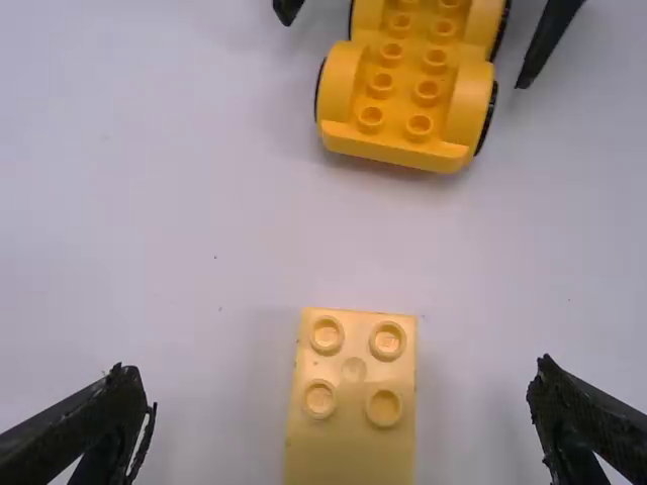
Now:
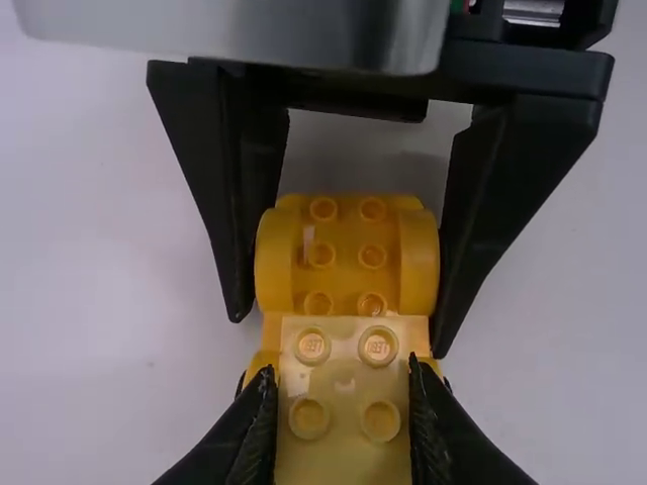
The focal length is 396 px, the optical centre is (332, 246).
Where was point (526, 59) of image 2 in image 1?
out of view
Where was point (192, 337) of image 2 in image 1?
[289, 101]
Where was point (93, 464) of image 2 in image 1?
[198, 166]
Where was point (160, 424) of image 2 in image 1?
[254, 149]
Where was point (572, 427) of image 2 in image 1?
[598, 200]
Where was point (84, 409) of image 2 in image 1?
[196, 133]
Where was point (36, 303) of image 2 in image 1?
[169, 66]
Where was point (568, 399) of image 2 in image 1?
[597, 181]
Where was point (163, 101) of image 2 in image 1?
out of view
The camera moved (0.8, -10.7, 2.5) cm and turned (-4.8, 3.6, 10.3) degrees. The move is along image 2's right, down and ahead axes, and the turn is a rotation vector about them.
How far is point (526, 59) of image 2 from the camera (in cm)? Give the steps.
Same point in image 1: out of view, so can't triangulate
Depth by eye ≈ 8.2 cm
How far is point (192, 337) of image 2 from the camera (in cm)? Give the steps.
Same point in image 1: (289, 101)
Lens distortion: small
Corrected for the turn = (289, 101) rotated by (4.8, -3.6, -10.3) degrees = (232, 73)
Shift in y = 73 - 337 = -264 px
Pixels from centre = 73 - 246 = -173 px
Depth = (focal length * move down - pixels from centre * move ahead) / shift = (396 * (-10.7) - (-173) * 2.5) / (-264) = (-4237.2 - (-432.5)) / (-264) = -3804.7 / (-264) = 14.4 cm
